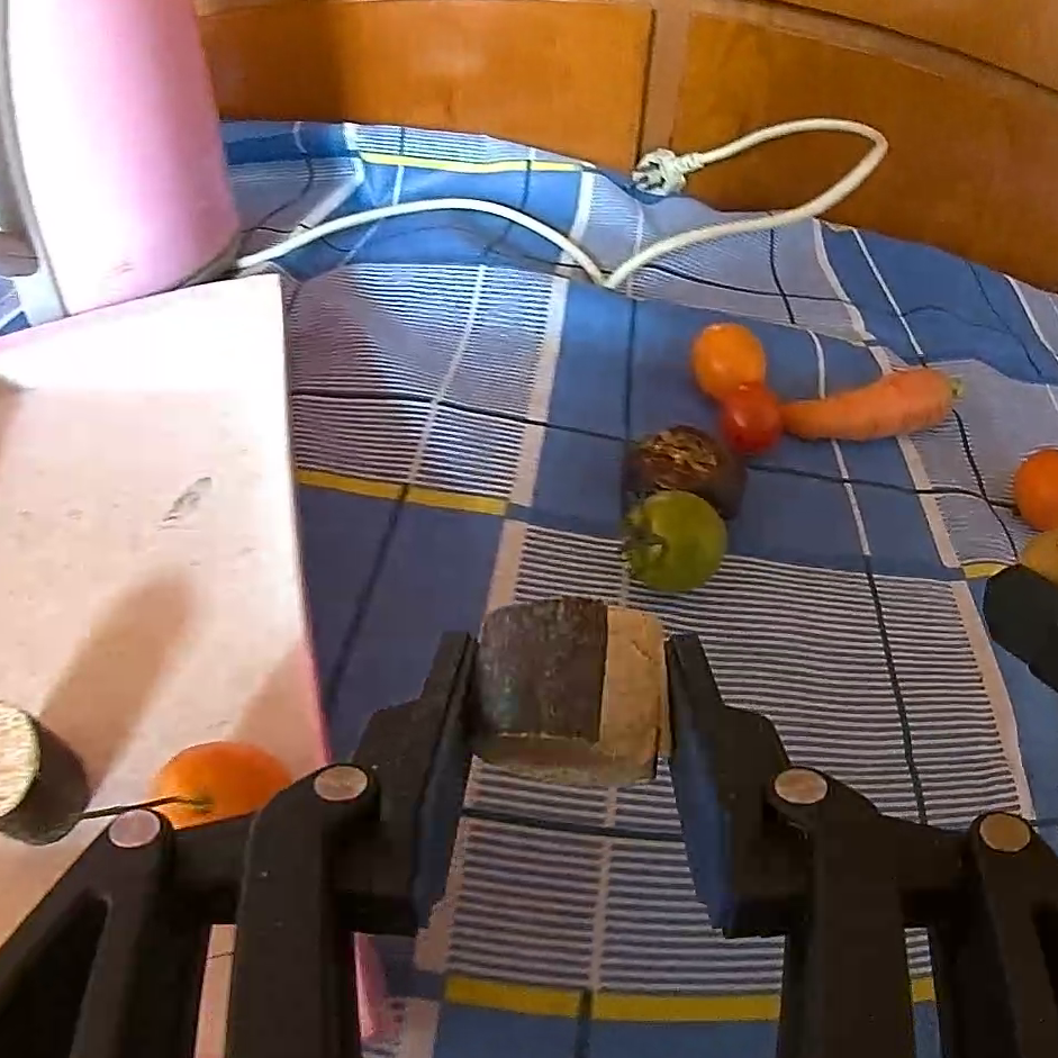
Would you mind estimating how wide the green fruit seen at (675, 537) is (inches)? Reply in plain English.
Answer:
The green fruit seen at (675, 537) has a width of 1.3 inches.
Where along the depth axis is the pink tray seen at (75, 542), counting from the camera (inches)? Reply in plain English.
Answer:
The camera is separated from the pink tray seen at (75, 542) by 7.9 inches.
